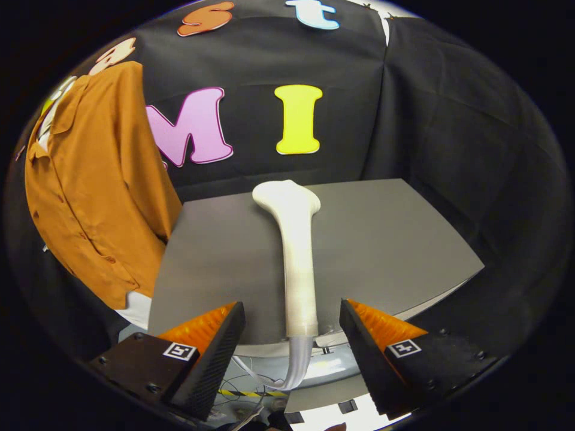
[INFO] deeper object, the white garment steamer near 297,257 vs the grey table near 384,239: the grey table
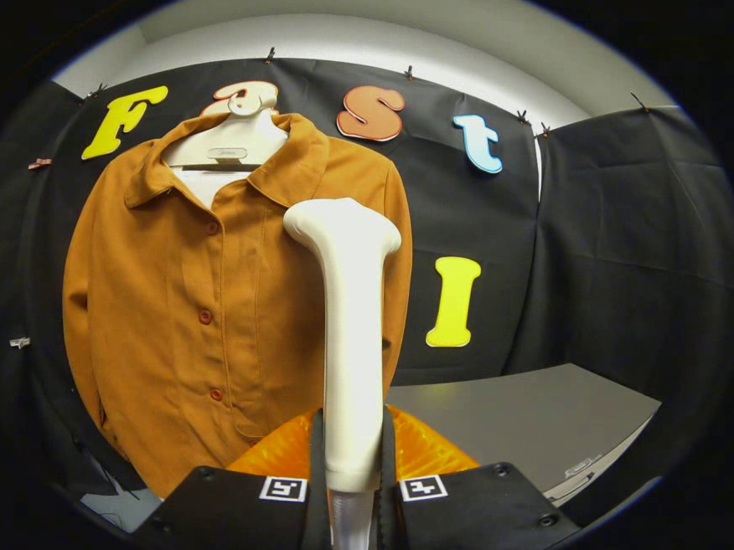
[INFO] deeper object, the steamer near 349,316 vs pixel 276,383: pixel 276,383
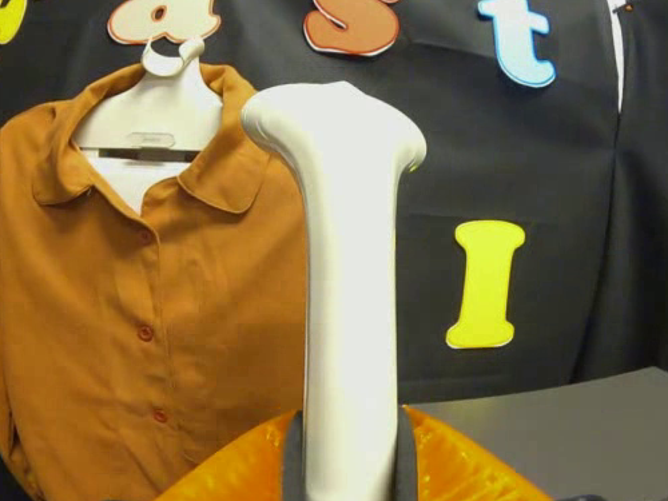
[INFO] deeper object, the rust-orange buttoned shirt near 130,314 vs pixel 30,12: pixel 30,12
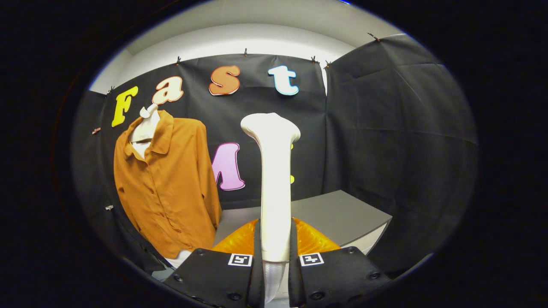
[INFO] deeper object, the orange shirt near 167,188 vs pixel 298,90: pixel 298,90
